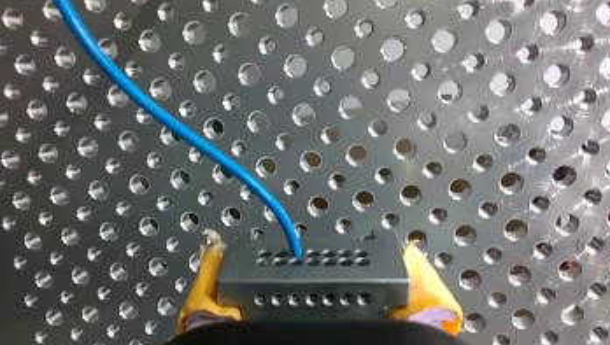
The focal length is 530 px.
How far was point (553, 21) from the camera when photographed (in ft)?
0.669

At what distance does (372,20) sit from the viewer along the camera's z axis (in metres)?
0.212

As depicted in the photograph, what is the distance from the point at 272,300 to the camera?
119 mm

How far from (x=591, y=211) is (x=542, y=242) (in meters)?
0.022

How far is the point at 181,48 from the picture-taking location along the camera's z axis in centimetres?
22.5

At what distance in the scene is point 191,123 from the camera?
231 mm

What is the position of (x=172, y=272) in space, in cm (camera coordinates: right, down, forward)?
(-6.2, 4.7, 24.7)

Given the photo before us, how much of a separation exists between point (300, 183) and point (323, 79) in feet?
0.148

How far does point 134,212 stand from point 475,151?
15.4cm

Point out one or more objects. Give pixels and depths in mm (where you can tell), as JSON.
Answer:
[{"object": "black multi-pin connector", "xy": [316, 293], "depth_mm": 118}, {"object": "thin blue cable", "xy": [174, 126]}]

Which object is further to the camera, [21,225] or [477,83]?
[21,225]

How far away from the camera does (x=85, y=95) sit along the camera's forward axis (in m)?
0.236

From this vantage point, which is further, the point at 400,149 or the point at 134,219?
the point at 134,219

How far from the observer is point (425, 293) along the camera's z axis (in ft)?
0.396

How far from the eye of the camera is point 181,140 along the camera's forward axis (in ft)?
0.766

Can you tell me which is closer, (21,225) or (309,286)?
(309,286)

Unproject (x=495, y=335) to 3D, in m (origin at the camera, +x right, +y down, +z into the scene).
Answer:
(0.083, 0.071, 0.230)

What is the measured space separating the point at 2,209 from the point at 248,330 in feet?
0.709
